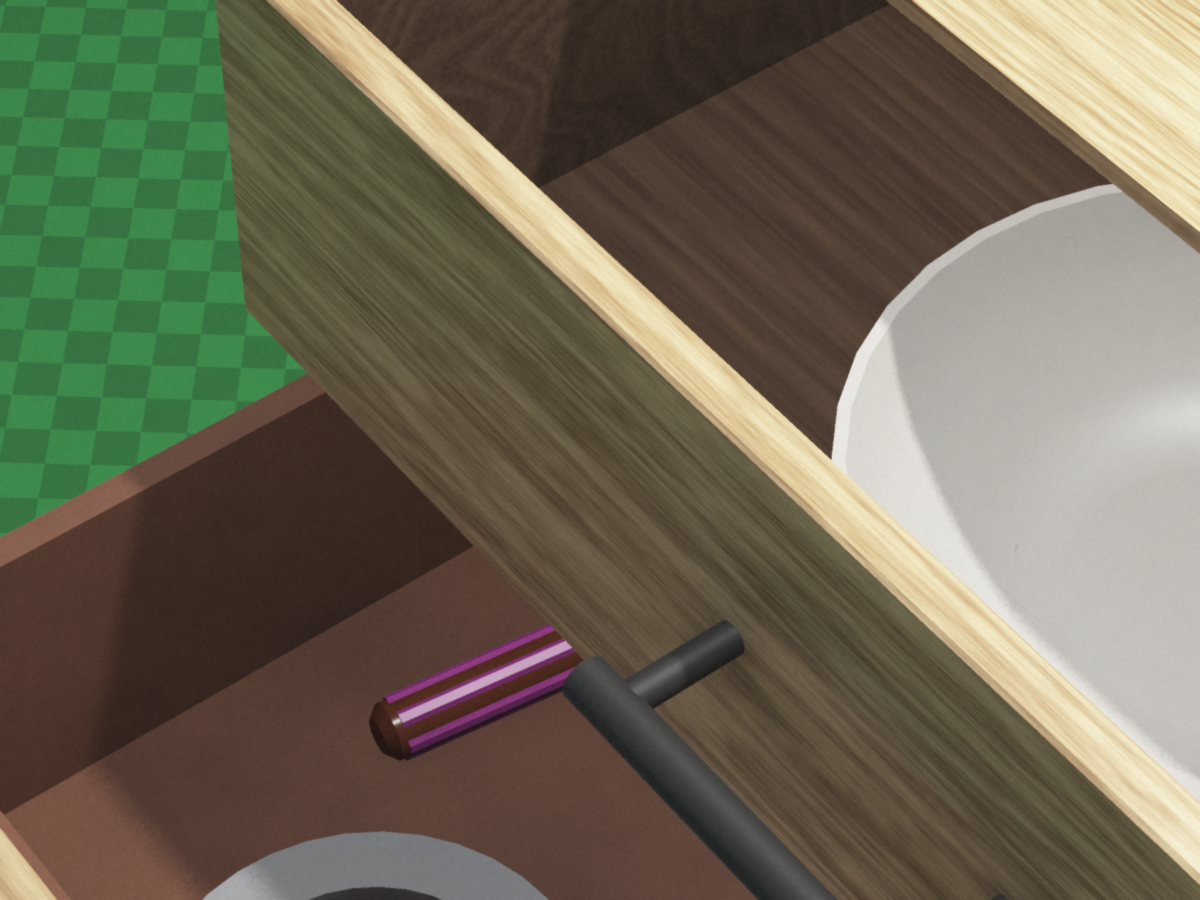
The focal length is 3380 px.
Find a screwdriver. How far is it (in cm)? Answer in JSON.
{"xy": [472, 694], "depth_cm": 87.8}
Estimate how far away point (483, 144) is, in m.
0.694
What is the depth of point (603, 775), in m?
0.881
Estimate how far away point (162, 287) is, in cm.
118.0
